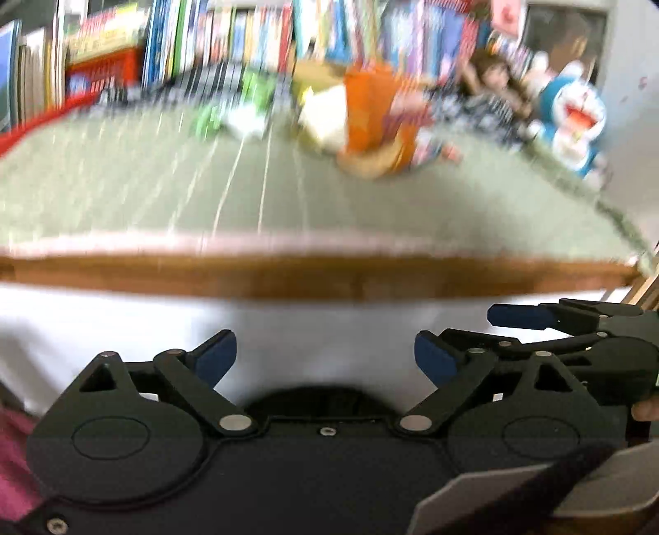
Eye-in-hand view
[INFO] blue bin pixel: not in this picture
[INFO] the green-clothed table @ <123, 197> range from camera (cm): 21.1
[INFO] the point at <418, 45> distance from viewpoint (cm): 63.4
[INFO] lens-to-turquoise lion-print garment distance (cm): no turquoise lion-print garment visible
[INFO] the point at <213, 305> depth estimate (cm): 28.2
[INFO] dark-haired doll (x, y): <494, 86>
[INFO] orange packet (x, y): <377, 112>
